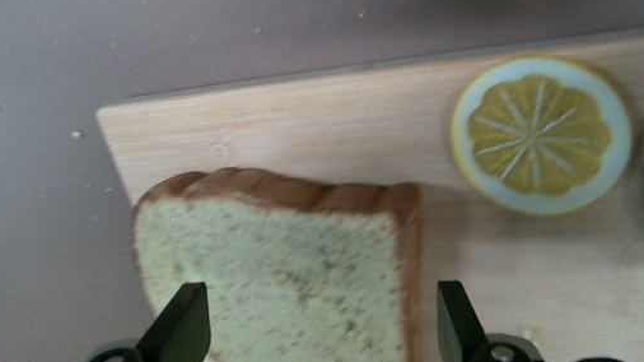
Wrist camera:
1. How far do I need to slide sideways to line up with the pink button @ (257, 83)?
No pink button in view.
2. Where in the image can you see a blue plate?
No blue plate in view.
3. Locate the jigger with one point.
Can't see any jigger.
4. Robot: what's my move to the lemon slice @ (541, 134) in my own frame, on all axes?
Right: 75 mm / up: 53 mm / forward: 10 mm.
